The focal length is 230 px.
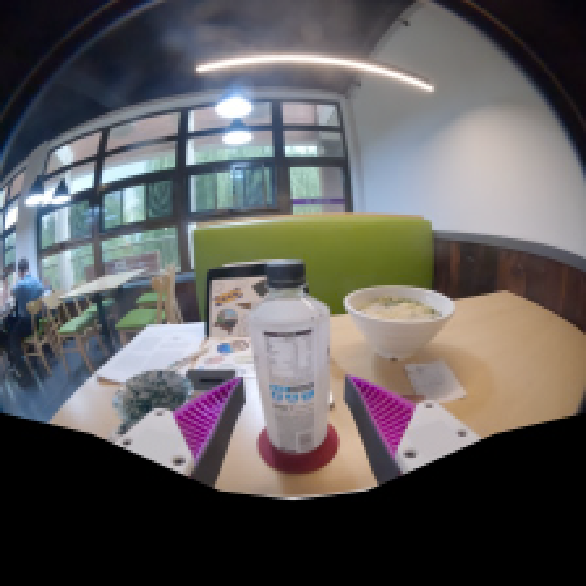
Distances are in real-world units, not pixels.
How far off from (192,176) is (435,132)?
279.3cm

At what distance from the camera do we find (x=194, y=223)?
2.631 meters

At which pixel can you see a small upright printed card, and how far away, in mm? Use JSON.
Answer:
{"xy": [231, 296], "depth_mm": 531}

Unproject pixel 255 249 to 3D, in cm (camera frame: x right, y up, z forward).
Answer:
(-18.7, 19.9, 106.3)

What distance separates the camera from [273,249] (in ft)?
3.510

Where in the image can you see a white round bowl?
(398, 317)

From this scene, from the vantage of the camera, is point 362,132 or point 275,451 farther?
point 362,132

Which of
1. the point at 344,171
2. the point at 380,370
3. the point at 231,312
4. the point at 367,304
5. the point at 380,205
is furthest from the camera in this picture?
the point at 344,171

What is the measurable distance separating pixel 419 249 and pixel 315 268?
0.609 m

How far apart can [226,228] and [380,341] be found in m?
0.927

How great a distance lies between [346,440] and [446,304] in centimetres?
28.7

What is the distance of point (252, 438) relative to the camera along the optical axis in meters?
0.221

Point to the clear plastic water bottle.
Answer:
(291, 354)

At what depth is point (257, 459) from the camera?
0.191 m

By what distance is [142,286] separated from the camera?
1574mm

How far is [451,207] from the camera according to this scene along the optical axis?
1.228 metres

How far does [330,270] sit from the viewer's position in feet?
3.650

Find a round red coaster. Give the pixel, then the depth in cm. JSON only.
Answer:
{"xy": [296, 461], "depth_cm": 18.0}

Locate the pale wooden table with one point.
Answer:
(511, 367)

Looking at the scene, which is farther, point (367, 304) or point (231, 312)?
point (231, 312)

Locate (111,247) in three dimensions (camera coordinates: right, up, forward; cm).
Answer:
(-251.9, 61.2, 232.1)

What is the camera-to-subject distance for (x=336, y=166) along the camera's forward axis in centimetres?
285.0
